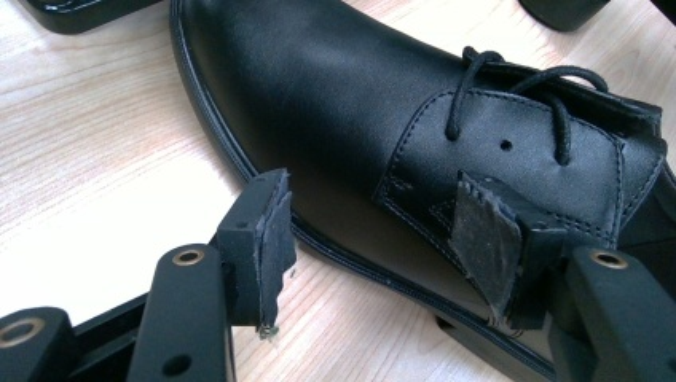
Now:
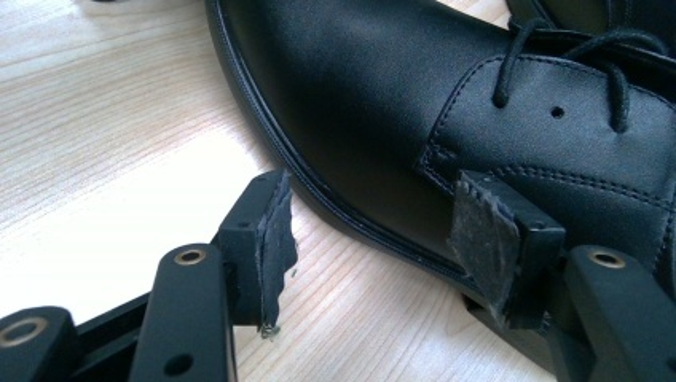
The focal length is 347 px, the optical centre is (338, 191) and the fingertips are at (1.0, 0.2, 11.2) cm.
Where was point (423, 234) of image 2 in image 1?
[388, 259]
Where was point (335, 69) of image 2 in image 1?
[296, 102]
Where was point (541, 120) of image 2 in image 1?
[490, 153]
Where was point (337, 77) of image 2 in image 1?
[298, 109]
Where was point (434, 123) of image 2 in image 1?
[391, 155]
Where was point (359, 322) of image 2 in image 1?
[332, 344]
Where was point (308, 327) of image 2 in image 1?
[280, 352]
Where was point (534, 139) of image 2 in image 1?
[485, 171]
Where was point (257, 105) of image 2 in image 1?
[224, 136]
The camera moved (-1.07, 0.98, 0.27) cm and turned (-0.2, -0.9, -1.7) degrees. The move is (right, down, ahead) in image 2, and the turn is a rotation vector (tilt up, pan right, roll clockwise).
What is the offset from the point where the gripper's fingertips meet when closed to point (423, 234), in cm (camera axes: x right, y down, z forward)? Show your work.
Match in image 1: (388, 259)
Lens distortion: small
With the camera's turn undone = (388, 259) rotated by (0.2, 0.9, 1.7) degrees = (392, 259)
Shift in x = 392 − 423 = -31 px
Pixels from centre = 392 − 338 = 54 px
Depth = (focal length × move right − pixels from centre × move ahead) / shift = (347 × (-1.07) − 54 × 0.27) / (-31) = (-371.29 − 14.58) / (-31) = -385.87 / (-31) = 12.4 cm
Right of the camera = (x − centre x) × depth / focal length = (423 − 338) × 12.4 / 347 = 3.0 cm
Down from the camera = (y − centre y) × depth / focal length = (234 − 191) × 12.4 / 347 = 1.5 cm
From the fingertips = (right, down, depth) − fingertips = (3.0, 1.5, 12.4) − (1.0, 0.2, 11.2) = (2.0, 1.3, 1.2) cm
Between the fingers? maybe
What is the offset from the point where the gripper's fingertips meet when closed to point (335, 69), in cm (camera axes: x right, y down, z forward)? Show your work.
Match in image 1: (296, 102)
Lens distortion: small
With the camera's turn undone = (296, 102) rotated by (0.2, 0.9, 1.7) degrees = (304, 100)
Shift in x = 304 − 335 = -31 px
Pixels from centre = 304 − 338 = -34 px
Depth = (focal length × move right − pixels from centre × move ahead) / shift = (347 × (-1.07) − (-34) × 0.27) / (-31) = (-371.29 − (-9.18)) / (-31) = -362.11 / (-31) = 11.7 cm
Right of the camera = (x − centre x) × depth / focal length = (335 − 338) × 11.7 / 347 = -0.1 cm
Down from the camera = (y − centre y) × depth / focal length = (69 − 191) × 11.7 / 347 = -4.1 cm
From the fingertips = (right, down, depth) − fingertips = (-0.1, -4.1, 11.7) − (1.0, 0.2, 11.2) = (-1.1, -4.3, 0.5) cm
Between the fingers? no
